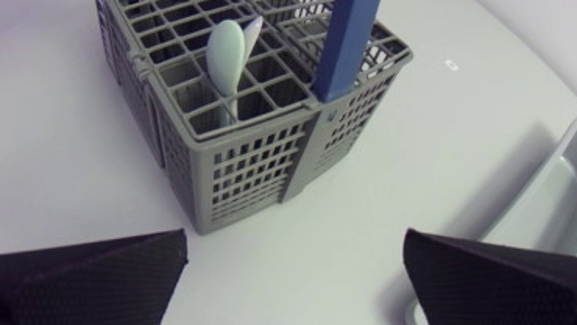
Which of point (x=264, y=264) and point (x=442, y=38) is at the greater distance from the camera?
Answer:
point (x=442, y=38)
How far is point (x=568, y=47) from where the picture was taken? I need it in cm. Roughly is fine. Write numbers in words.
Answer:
forty-seven centimetres
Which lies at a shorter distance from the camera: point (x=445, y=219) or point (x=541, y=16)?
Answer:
point (x=445, y=219)
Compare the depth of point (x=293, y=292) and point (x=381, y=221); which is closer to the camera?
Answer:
point (x=293, y=292)
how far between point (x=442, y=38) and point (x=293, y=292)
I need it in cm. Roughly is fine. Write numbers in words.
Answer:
forty centimetres
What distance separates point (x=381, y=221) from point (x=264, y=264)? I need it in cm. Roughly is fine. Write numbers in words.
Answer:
ten centimetres
